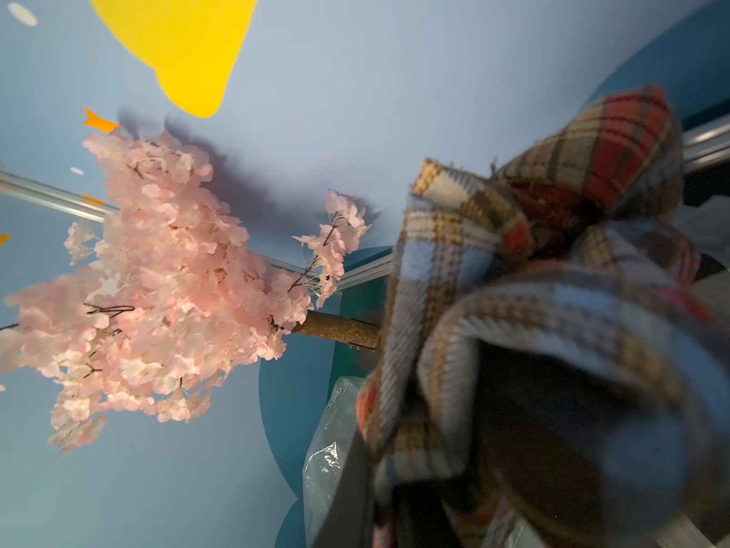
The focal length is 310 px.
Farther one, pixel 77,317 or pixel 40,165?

pixel 40,165

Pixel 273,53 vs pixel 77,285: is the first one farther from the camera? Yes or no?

no

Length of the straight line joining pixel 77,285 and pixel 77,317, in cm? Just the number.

3.9

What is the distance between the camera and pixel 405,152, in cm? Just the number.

44.1

